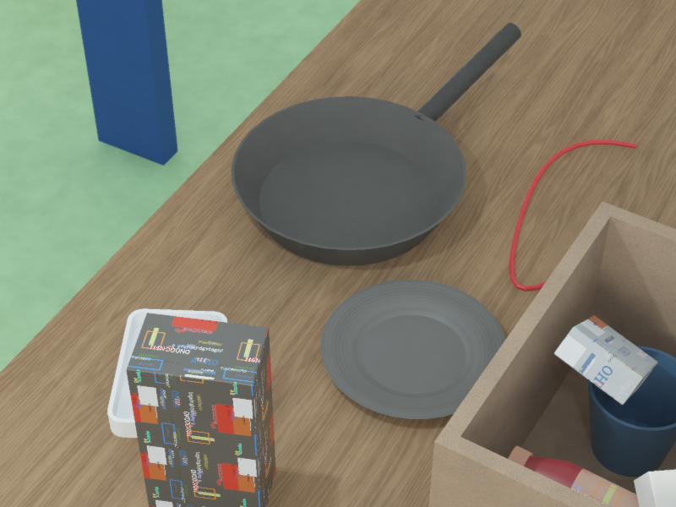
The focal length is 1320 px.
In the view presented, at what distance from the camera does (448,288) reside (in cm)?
126.4

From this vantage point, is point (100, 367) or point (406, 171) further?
point (406, 171)

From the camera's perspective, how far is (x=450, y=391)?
117.9 centimetres

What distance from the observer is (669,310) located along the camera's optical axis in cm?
113.8

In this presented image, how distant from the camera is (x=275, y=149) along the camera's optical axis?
4.617 feet

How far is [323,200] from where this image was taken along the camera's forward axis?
1.369 meters

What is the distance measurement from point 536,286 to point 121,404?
0.413 m

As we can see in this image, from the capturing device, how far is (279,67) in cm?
304.3

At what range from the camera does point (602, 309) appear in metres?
1.180

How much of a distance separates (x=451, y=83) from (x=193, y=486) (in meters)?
0.577

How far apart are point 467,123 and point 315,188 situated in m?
0.203

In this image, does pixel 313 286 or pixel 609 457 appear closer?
pixel 609 457

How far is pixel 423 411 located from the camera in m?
1.158

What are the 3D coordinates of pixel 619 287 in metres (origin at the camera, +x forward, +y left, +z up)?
(1.153, -0.247, -0.030)

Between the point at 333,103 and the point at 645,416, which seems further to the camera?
the point at 333,103

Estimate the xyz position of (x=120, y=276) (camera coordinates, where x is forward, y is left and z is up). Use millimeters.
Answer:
(1294, 214, -23)

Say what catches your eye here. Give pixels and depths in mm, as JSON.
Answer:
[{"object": "plate", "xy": [409, 347], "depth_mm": 1223}, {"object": "pan", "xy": [357, 171], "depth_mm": 1403}]

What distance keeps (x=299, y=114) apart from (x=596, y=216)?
1.387 feet
